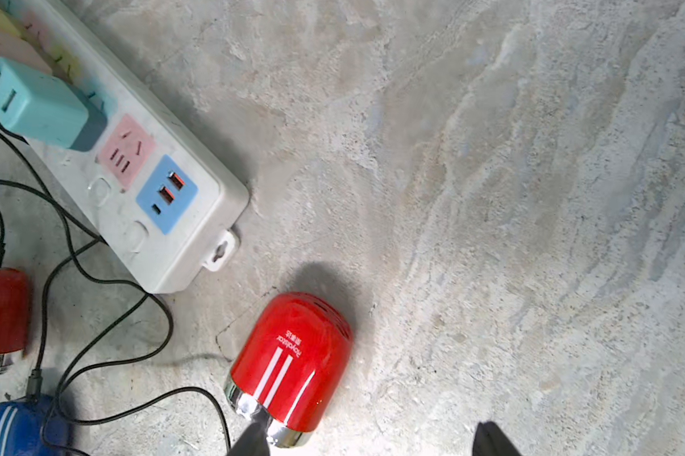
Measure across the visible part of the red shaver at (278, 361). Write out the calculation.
Real span ≈ 5.2 cm
Opposite edges: (246, 343), (333, 392)
Span in the image = √((333 - 246)² + (392 - 343)²) = 100 px
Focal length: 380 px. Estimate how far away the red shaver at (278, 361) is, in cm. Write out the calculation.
Depth = focal length · real span / span in the image = 380 · 5.2 / 100 = 19.8 cm
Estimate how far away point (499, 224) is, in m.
0.20
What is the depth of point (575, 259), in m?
0.19
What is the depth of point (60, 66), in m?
0.26
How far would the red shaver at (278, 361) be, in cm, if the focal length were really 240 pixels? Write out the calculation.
Depth = focal length · real span / span in the image = 240 · 5.2 / 100 = 12.5 cm
